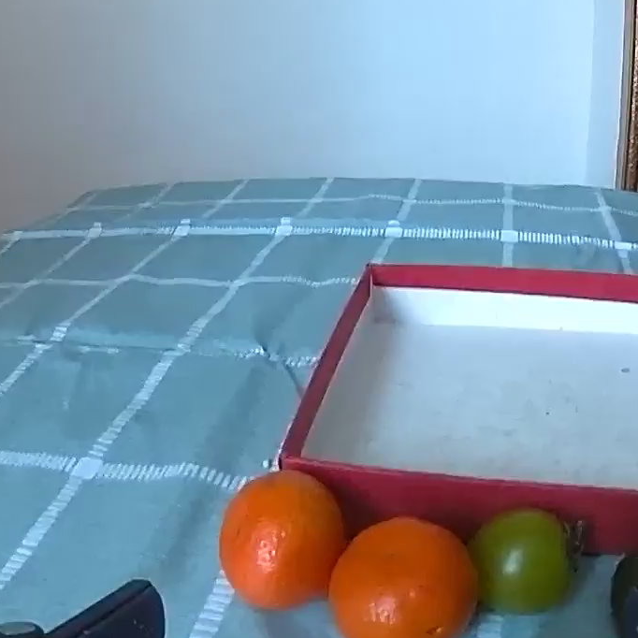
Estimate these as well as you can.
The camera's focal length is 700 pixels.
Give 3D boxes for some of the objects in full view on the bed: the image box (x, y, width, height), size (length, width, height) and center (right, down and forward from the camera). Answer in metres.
orange fruit: [218, 471, 128, 138]; [0.036, 0.028, 0.038]; [-0.012, 0.074, 0.209] m
green lime: [468, 509, 106, 104]; [0.031, 0.020, 0.031]; [0.062, 0.078, 0.198] m

